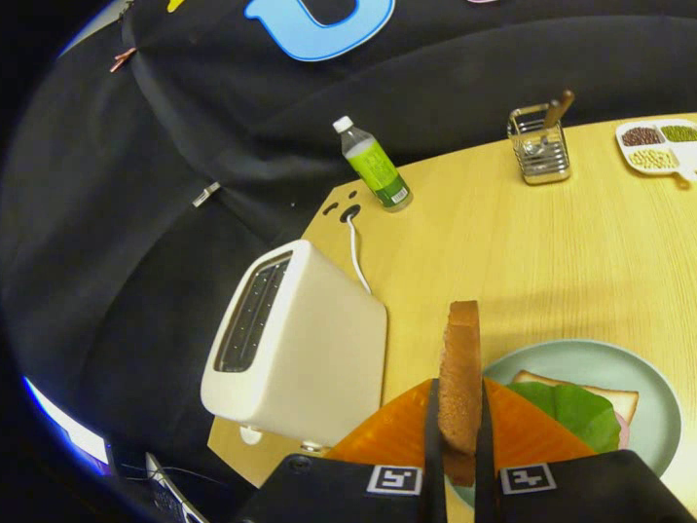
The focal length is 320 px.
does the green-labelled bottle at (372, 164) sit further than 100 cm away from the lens nope
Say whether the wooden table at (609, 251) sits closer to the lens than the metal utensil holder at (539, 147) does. yep
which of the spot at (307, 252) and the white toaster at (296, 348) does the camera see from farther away the spot at (307, 252)
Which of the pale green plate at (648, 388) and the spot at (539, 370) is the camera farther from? the spot at (539, 370)
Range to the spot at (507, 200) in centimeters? approx. 43.2 cm
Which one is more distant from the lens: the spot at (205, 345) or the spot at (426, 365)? the spot at (205, 345)
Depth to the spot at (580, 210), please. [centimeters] approx. 32.8 cm
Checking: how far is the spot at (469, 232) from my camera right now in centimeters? approx. 43.0 cm
